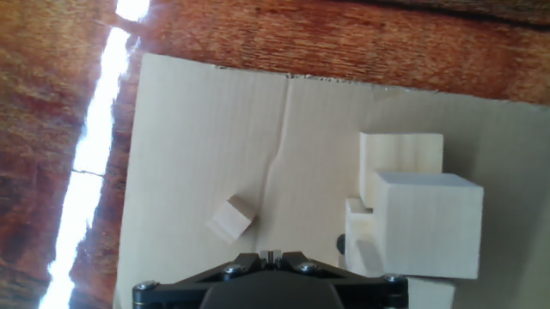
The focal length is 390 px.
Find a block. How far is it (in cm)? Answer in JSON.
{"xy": [232, 219], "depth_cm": 35.8}
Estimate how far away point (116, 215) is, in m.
0.41
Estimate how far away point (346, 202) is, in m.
0.37
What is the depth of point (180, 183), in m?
0.39
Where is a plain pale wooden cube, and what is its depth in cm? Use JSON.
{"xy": [394, 153], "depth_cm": 30.8}
